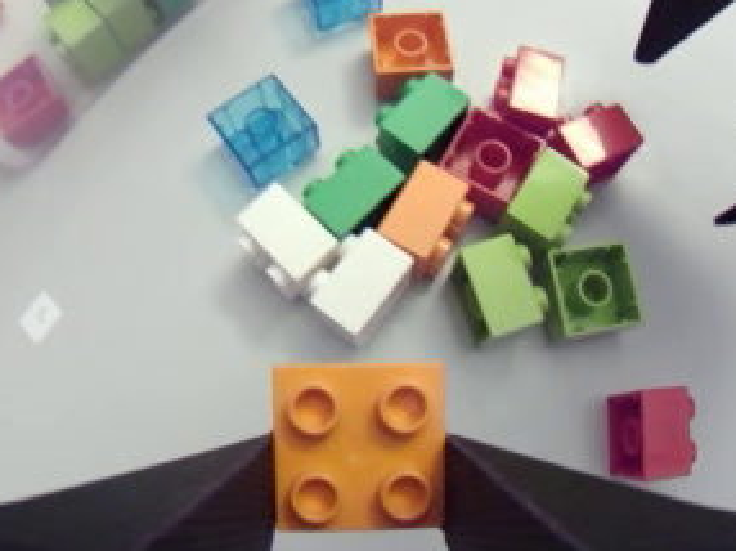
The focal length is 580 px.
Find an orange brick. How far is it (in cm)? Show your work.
Location: (361, 446)
Endpoints: (357, 364), (357, 529)
Span in the image = 529 − 364 = 165 px
Actual span ≈ 3.1 cm
Depth = focal length × actual span / span in the image = 580 × 3.1 / 165 = 10.9 cm
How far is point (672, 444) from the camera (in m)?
0.172
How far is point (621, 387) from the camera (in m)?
0.207
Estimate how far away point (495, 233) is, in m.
0.211
